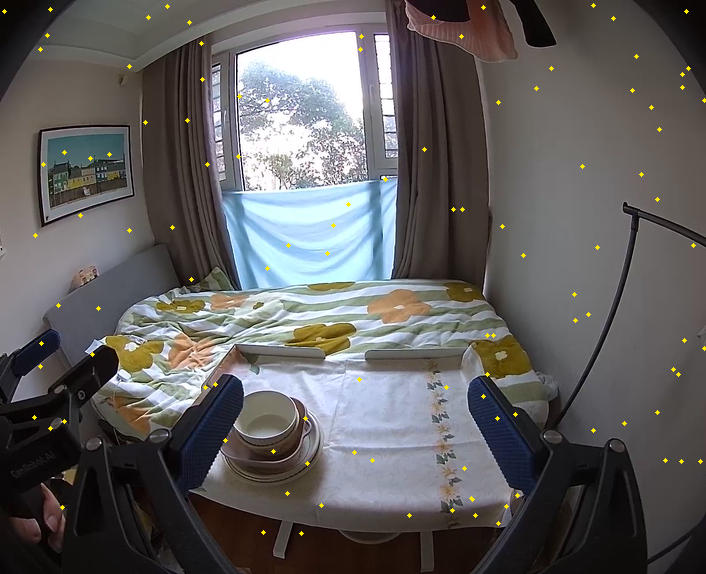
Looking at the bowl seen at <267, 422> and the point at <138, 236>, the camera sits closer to the bowl seen at <267, 422>.
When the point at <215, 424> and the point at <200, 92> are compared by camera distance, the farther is the point at <200, 92>.
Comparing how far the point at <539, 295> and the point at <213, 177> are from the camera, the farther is the point at <213, 177>.
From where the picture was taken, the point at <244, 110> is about 1.37 m away.
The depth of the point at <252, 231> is 1.70 m.
